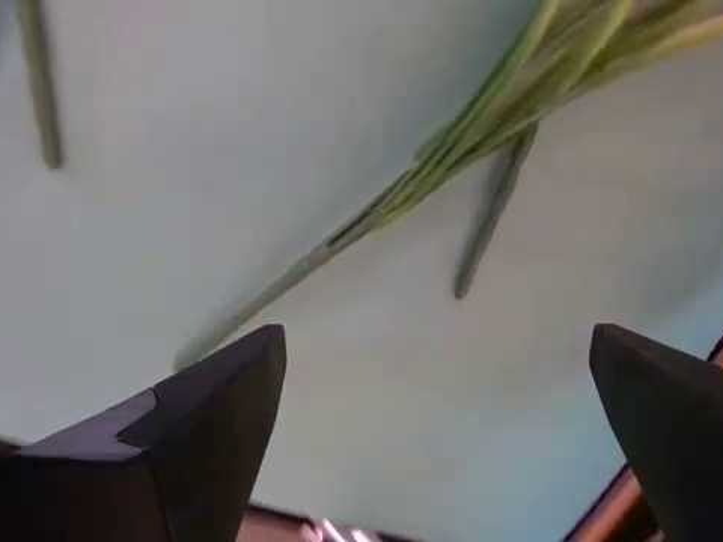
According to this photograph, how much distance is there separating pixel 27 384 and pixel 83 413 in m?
0.03

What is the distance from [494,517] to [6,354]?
0.783 feet

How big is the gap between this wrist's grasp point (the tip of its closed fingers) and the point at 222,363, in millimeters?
49

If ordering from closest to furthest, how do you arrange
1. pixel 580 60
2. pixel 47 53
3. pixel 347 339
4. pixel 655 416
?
pixel 655 416
pixel 580 60
pixel 47 53
pixel 347 339

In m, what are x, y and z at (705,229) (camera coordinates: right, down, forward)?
(0.142, -0.017, 0.189)

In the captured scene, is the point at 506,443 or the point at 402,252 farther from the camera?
the point at 506,443

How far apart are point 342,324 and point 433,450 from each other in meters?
0.08

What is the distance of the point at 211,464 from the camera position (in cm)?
7.4

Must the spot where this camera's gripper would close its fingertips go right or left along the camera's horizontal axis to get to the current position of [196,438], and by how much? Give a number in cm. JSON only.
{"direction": "left", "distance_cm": 4.3}

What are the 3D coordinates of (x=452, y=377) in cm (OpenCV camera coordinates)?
(4.1, 4.8, 21.8)

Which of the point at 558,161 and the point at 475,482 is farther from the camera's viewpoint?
the point at 475,482

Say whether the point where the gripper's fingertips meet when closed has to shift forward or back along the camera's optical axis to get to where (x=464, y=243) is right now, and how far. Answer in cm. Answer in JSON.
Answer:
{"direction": "forward", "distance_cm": 8.4}

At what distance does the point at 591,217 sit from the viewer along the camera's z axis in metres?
0.19

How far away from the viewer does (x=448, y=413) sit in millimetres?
226

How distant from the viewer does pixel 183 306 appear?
204 millimetres

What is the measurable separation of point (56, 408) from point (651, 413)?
9.19 inches

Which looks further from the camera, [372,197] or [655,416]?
[372,197]

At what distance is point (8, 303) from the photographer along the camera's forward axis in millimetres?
203

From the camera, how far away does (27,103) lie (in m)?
0.17

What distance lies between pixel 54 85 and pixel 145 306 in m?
0.08

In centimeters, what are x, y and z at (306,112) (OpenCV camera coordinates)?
(-1.9, -5.6, 17.4)

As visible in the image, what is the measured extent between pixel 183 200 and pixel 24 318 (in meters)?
0.08

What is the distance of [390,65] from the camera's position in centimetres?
16.7

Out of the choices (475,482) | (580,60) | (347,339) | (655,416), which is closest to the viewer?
(655,416)

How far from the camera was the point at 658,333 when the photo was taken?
0.681ft

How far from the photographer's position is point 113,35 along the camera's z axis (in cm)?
16.5

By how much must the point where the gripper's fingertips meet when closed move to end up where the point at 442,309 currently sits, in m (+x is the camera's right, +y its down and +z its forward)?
(0.014, -0.002, 0.096)
